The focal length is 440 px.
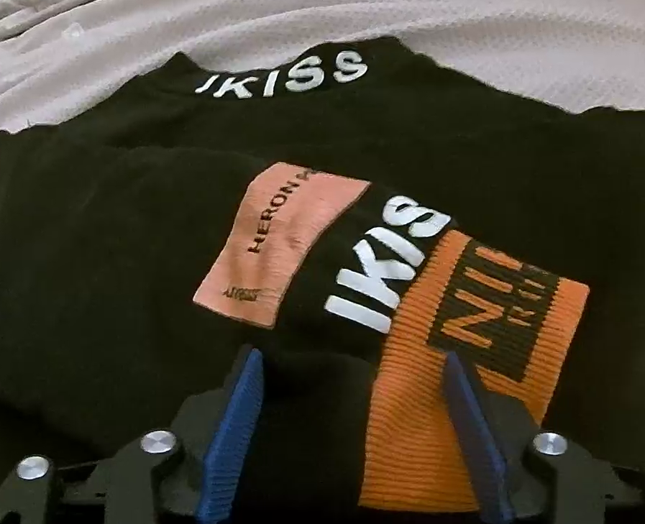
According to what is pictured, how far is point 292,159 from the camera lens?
182 millimetres

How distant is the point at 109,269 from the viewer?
6.15 inches

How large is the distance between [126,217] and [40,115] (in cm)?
19.5

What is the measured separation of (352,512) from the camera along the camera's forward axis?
98 mm

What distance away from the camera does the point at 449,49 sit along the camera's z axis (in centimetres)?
21.5

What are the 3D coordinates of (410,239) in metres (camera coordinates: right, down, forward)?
(0.027, -0.007, 0.133)

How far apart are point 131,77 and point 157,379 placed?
0.745 ft

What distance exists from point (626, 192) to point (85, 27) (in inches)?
18.80

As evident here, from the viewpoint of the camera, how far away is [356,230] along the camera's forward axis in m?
0.137

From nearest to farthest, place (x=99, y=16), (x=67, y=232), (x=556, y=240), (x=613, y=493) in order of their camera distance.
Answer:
(x=613, y=493), (x=556, y=240), (x=67, y=232), (x=99, y=16)

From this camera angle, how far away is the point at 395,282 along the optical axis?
12.6 cm

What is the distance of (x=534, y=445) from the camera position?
0.071 m

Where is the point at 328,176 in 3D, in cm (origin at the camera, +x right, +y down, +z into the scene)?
(0.2, -3.2, 16.1)

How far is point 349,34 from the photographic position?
238 millimetres

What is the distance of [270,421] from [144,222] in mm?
100

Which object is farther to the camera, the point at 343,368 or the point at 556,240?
the point at 556,240

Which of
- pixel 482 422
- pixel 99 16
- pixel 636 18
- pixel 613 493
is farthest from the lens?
pixel 99 16

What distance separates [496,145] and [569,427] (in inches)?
4.49

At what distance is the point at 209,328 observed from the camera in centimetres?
13.7

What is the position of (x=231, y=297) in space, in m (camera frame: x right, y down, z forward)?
(-0.029, 0.011, 0.140)

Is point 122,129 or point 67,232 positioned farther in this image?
point 122,129

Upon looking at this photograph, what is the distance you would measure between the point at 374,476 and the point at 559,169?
0.429 ft

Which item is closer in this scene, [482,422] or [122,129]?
[482,422]
